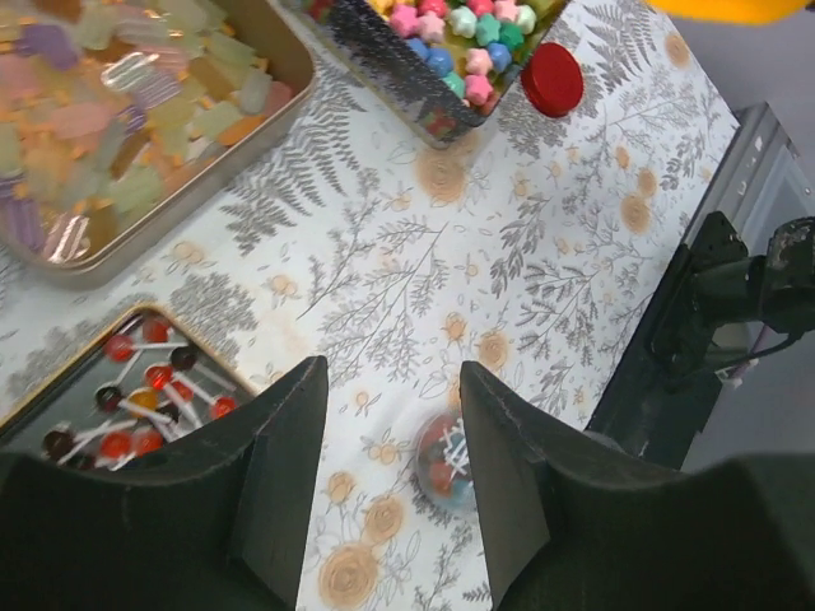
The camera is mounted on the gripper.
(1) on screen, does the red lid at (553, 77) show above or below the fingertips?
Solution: above
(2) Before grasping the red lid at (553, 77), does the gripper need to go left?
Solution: no
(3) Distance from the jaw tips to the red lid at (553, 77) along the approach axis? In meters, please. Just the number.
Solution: 0.352
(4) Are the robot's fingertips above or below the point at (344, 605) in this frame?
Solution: above
